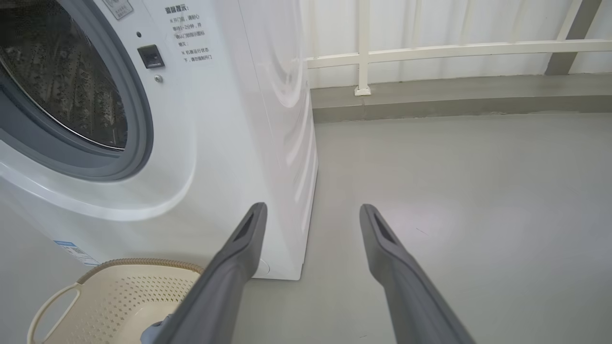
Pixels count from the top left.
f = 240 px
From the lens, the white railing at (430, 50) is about 0.886 m away.
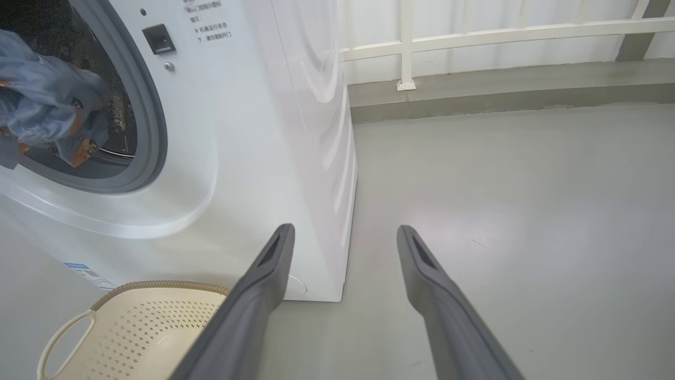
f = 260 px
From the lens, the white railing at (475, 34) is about 0.844 m away.
